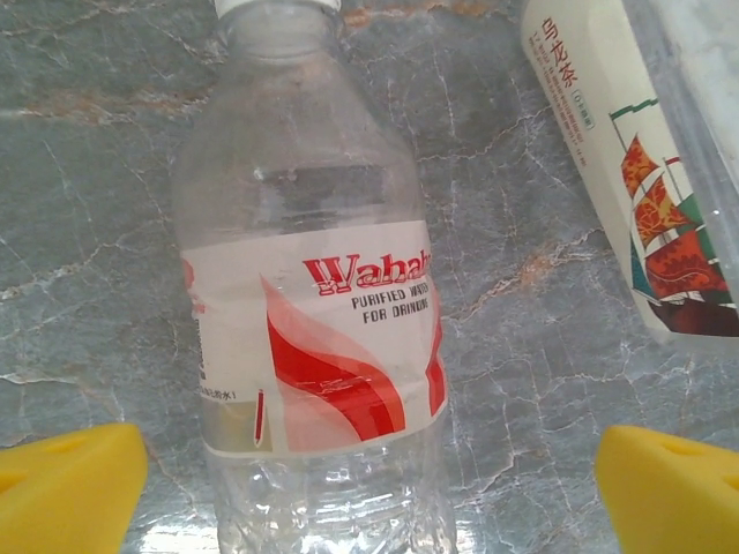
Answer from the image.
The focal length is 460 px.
Relative to the camera, the spot at pixel (515,489) sits at a depth of 0.175m.
The distance from the camera to the spot at pixel (344,392) comes out to 0.094m.
A straight line from the spot at pixel (443,434) to the spot at pixel (515,489) would be 0.039m long.
The nearer to the camera, of the spot at pixel (79,115) and the spot at pixel (383,321), is the spot at pixel (383,321).
